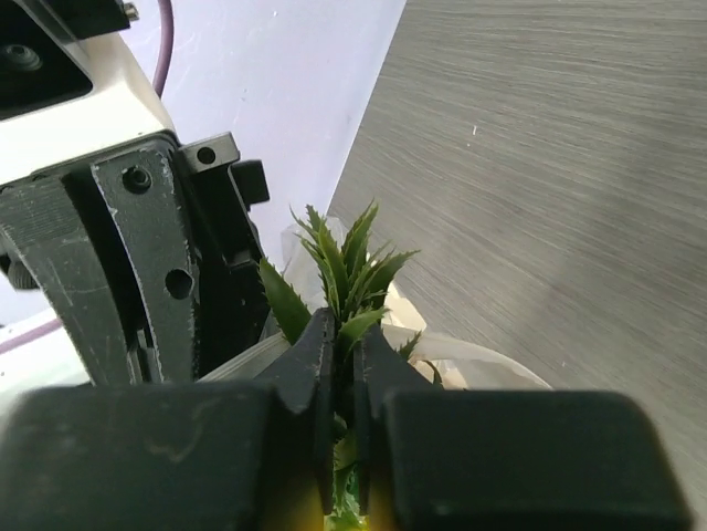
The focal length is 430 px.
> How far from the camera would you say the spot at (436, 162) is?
It's roughly 54.3 cm from the lens.
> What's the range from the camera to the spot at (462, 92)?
52.0 cm.
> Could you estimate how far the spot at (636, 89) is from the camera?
Roughly 35.9 cm.
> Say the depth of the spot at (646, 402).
Looks like 32.7 cm.
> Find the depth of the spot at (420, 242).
It's about 55.1 cm away.
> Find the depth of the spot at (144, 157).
Maybe 12.7 cm.
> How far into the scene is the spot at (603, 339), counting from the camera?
The camera is 35.8 cm from the spot at (603, 339).
